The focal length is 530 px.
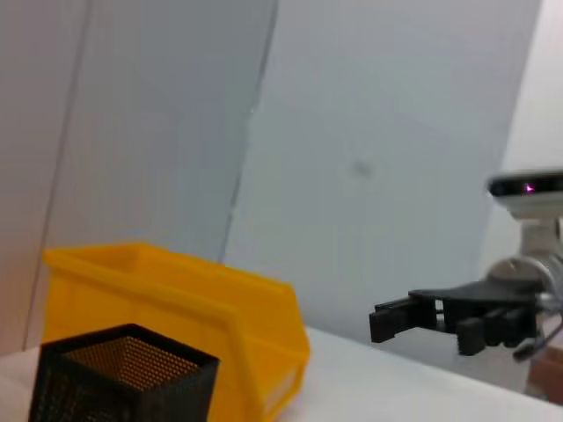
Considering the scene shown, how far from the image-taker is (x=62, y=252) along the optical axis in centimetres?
46.6

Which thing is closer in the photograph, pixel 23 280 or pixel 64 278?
pixel 64 278

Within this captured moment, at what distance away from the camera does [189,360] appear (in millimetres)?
329

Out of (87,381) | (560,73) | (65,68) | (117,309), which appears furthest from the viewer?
(560,73)

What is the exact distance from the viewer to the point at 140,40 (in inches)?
23.35

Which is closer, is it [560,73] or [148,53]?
[148,53]

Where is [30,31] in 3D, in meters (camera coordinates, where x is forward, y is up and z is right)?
(0.461, 0.156, -0.209)

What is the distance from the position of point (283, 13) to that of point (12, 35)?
0.522 metres

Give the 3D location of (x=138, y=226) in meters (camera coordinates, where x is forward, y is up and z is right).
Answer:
(0.668, -0.016, -0.170)

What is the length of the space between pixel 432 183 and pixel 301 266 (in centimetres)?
24.9

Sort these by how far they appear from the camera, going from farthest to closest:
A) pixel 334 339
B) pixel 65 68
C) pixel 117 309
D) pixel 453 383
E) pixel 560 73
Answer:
1. pixel 560 73
2. pixel 334 339
3. pixel 453 383
4. pixel 65 68
5. pixel 117 309

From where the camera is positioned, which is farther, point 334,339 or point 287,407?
point 334,339

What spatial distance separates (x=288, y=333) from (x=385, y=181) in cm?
40.6

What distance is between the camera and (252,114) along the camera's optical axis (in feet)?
2.924

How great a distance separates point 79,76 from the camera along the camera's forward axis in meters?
0.524

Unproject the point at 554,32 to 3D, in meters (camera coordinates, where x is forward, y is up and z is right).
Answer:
(2.018, 0.679, 1.042)

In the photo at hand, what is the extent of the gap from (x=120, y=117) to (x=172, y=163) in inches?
5.01

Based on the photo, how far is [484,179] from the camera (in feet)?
2.707

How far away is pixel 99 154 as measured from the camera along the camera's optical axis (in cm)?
57.3

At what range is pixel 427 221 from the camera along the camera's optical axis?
2.771 ft

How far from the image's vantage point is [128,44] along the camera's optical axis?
578mm

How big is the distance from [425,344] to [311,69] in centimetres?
47.8

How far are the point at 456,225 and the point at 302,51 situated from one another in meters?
0.371
